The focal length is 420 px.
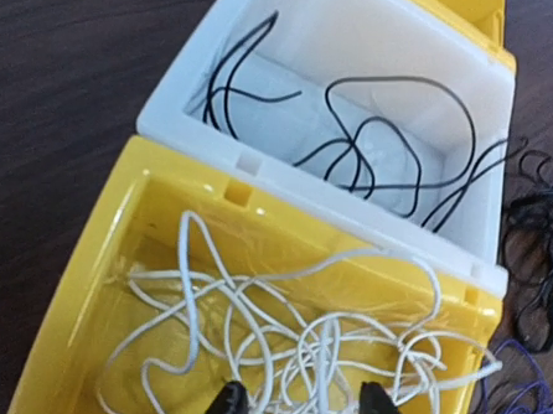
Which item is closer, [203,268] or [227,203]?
[227,203]

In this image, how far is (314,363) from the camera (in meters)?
0.17

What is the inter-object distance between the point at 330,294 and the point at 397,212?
95 mm

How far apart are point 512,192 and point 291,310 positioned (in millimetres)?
196

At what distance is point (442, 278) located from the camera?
0.13 m

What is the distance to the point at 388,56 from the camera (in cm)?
19.6

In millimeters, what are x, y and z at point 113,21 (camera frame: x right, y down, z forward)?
(-93, -102, 206)

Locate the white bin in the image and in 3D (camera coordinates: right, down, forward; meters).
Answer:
(314, 203), at (0.011, -0.001, 0.124)

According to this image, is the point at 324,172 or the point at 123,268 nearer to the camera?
the point at 123,268

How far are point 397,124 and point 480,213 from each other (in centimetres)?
7.6

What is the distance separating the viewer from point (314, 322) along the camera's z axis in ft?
0.51

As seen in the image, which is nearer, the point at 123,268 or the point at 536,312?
the point at 123,268

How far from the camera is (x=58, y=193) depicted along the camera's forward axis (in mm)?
173

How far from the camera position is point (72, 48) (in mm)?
194

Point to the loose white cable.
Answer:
(264, 346)

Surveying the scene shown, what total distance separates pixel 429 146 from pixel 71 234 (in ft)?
0.68

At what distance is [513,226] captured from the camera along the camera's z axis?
0.26m

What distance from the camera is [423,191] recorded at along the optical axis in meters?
0.24

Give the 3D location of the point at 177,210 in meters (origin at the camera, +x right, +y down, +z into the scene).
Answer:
(-0.031, 0.001, 0.128)
